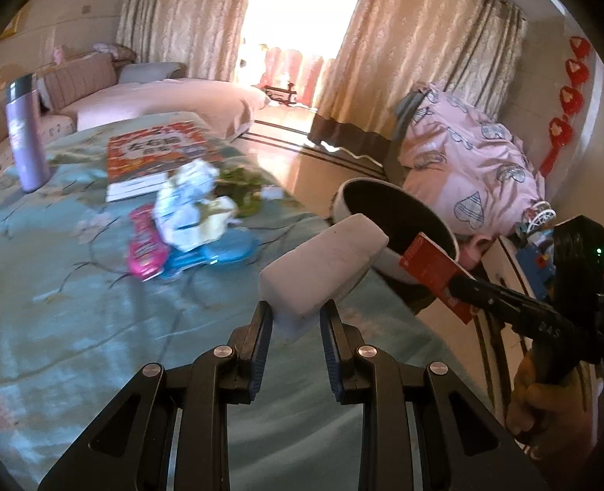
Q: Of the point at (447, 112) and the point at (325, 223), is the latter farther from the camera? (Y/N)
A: N
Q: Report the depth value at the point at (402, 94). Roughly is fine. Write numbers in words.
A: one hundred forty-nine centimetres
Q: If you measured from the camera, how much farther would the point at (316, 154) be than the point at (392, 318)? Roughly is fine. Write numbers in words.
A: one hundred fifty centimetres
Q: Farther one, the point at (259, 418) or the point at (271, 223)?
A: the point at (271, 223)
